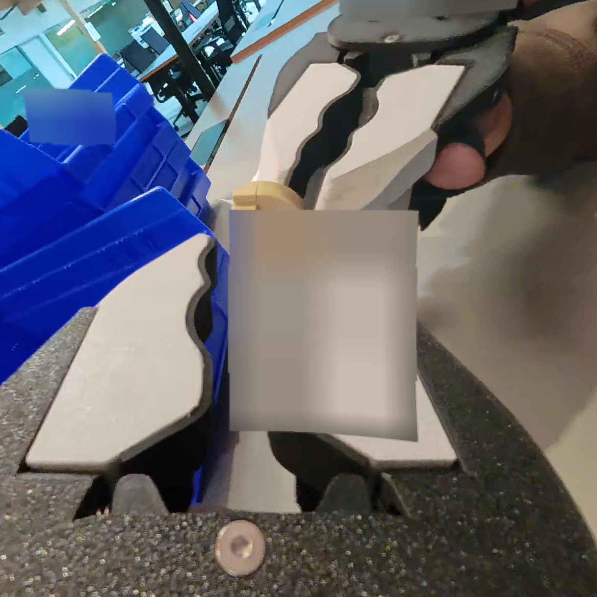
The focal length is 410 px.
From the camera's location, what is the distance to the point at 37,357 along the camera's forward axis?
3.00 inches

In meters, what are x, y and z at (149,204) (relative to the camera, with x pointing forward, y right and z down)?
(0.323, -0.126, -0.080)

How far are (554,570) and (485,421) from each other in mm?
22

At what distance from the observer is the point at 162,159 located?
449mm

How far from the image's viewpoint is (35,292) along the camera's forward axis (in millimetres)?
393

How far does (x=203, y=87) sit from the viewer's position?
55.04 inches

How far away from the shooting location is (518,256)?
11.09 inches

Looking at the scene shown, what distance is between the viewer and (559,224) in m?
0.285

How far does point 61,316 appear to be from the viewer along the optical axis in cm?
41.4

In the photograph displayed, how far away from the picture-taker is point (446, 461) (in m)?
0.069

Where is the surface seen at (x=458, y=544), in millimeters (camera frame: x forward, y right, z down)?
(59, 20, 31)

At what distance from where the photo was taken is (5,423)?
65 millimetres

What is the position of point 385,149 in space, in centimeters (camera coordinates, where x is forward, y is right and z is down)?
(13.8, 2.8, -5.0)
